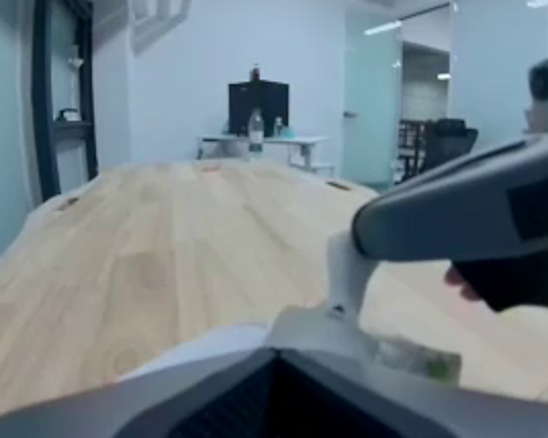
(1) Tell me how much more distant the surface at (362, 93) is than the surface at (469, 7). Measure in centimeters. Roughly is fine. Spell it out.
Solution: one hundred six centimetres
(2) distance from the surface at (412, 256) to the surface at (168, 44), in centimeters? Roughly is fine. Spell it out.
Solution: three hundred twenty-nine centimetres
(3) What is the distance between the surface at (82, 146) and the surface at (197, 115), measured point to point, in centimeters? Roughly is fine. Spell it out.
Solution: one hundred thirty-one centimetres
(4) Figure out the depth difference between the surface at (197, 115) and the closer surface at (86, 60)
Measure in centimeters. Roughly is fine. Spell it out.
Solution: one hundred twenty-four centimetres
